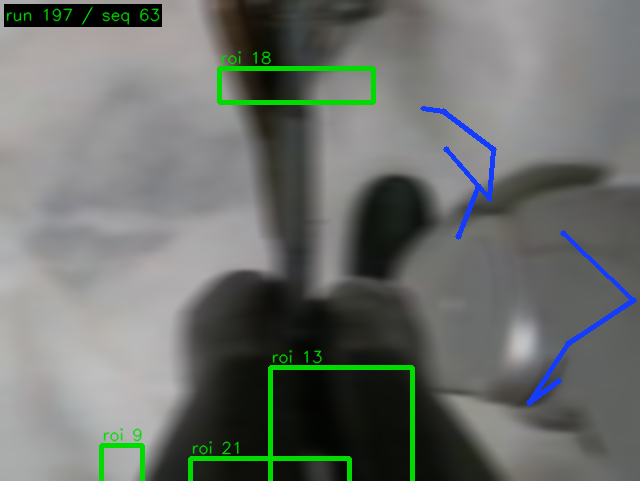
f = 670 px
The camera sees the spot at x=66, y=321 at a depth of 0.608 meters.
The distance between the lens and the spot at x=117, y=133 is 0.593 meters.
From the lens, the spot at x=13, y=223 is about 0.595 meters away.
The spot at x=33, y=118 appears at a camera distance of 0.587 meters.
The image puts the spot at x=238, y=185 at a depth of 0.601 meters.
